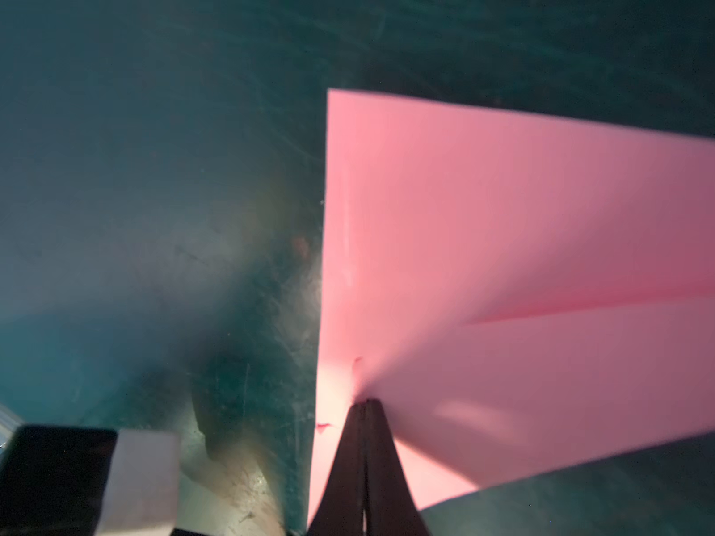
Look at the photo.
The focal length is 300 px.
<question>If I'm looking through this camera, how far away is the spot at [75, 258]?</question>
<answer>I'd estimate 14.3 cm.</answer>
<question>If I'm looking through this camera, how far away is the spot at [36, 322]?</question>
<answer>I'd estimate 20.7 cm.</answer>
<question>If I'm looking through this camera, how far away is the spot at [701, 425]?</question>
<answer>I'd estimate 6.1 cm.</answer>
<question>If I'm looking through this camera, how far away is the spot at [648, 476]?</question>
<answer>I'd estimate 7.1 cm.</answer>
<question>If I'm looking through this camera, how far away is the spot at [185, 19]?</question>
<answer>I'd estimate 6.8 cm.</answer>
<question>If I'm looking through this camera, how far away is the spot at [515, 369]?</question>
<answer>I'd estimate 7.3 cm.</answer>
